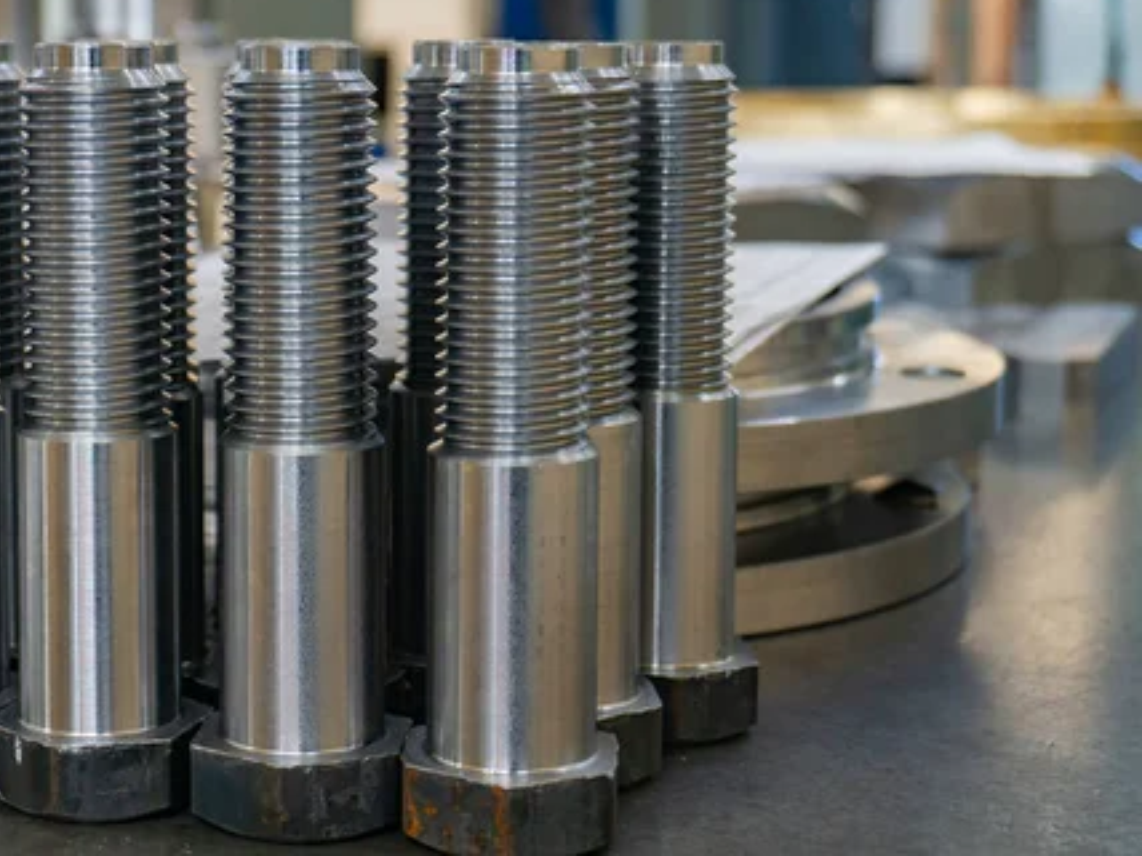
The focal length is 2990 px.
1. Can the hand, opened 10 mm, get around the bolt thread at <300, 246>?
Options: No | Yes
No
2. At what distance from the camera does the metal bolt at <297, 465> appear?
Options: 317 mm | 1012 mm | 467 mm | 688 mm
688 mm
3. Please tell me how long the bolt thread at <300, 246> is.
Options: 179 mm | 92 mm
92 mm
